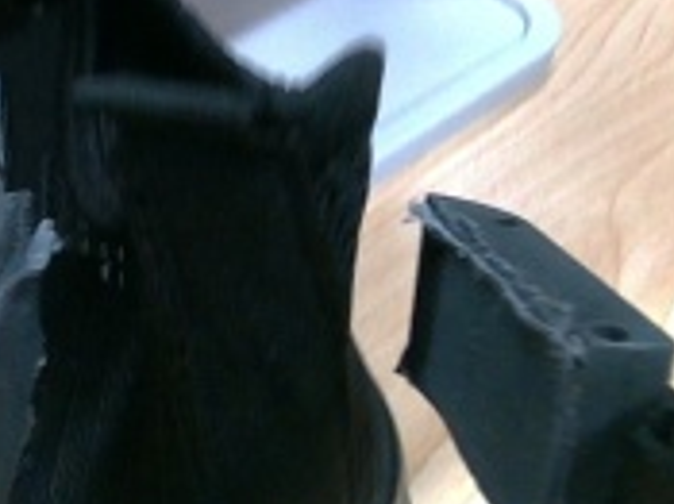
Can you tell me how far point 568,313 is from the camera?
0.088 m

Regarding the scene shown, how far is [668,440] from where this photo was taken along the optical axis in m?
0.084

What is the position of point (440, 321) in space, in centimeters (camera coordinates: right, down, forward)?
(1.2, 0.8, 10.7)

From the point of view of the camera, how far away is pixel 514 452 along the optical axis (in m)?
0.092

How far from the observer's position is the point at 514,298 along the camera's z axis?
0.091 metres

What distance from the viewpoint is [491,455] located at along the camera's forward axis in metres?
0.097

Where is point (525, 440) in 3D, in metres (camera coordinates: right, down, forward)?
(0.018, 0.019, 0.090)

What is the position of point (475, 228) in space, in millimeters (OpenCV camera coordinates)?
(16, -3, 106)

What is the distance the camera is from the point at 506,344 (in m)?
0.092

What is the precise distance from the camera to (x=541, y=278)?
0.095 meters

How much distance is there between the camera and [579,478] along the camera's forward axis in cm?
8.5

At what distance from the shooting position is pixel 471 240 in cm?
10.2
